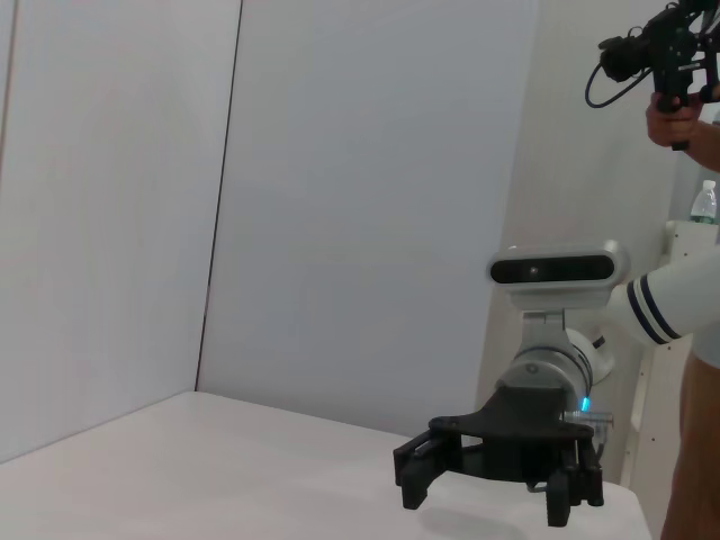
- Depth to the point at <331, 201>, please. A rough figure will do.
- approximately 91 cm
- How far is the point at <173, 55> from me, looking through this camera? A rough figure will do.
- approximately 77 cm
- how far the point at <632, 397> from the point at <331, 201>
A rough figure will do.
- approximately 132 cm
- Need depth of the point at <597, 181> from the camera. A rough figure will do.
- approximately 182 cm
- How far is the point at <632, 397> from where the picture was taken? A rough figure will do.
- approximately 187 cm
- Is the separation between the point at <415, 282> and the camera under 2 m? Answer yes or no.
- yes
